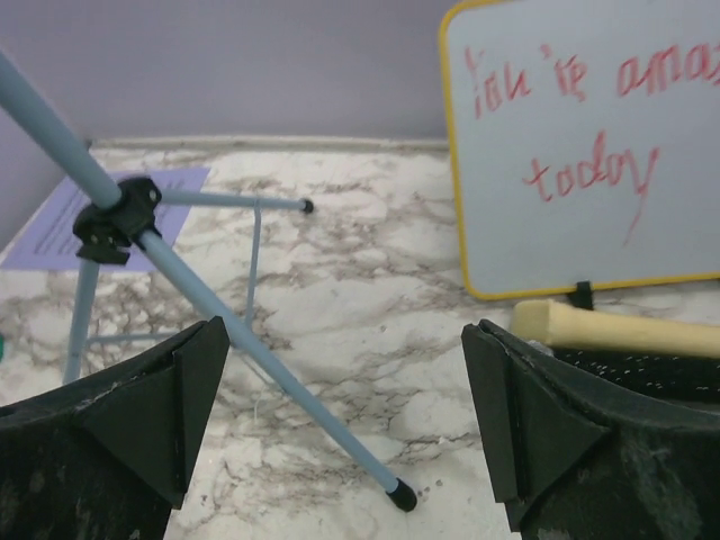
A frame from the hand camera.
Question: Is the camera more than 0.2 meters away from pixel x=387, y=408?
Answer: yes

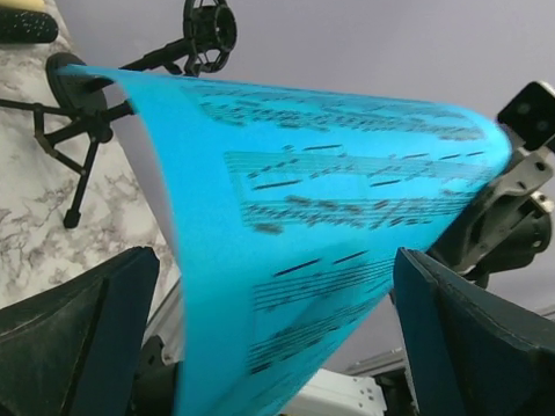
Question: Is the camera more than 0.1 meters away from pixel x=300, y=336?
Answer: yes

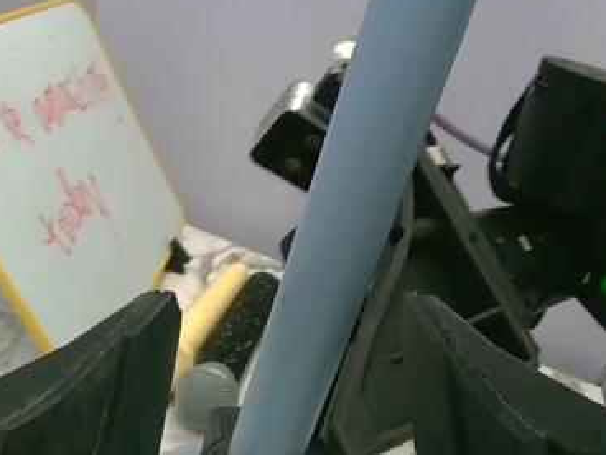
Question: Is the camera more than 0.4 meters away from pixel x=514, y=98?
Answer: yes

